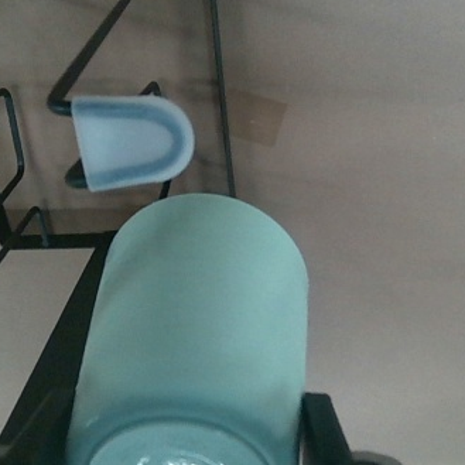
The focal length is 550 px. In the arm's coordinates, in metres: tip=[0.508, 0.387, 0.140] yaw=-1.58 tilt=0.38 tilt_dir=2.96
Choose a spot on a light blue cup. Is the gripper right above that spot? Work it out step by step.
Light blue cup: pixel (184, 443)
Spot straight below the gripper: (193, 417)
Error right in the picture ≈ 0.003 m
Error up in the picture ≈ 0.028 m (measured parallel to the ground, though from here the point appears below the landing spot)
Picture right, in the arm's axes = (cos(yaw), sin(yaw)) = (cos(-1.58), sin(-1.58)) = (-0.009, -1.000)
Picture up, in the arm's axes = (-sin(yaw), cos(yaw)) = (1.000, -0.009)
Move = error right × picture right + error up × picture up = 0.003 × (-0.009, -1.000) + 0.028 × (1.000, -0.009) = (0.028, -0.003) m
Goal = tip + move = (0.508, 0.387) + (0.028, -0.003) = (0.536, 0.384) m
Length of the move = √(0.028² + (-0.003)²) = 0.028 m
Lined up (within 0.02 m)? 0.028 ≥ 0.02, so no
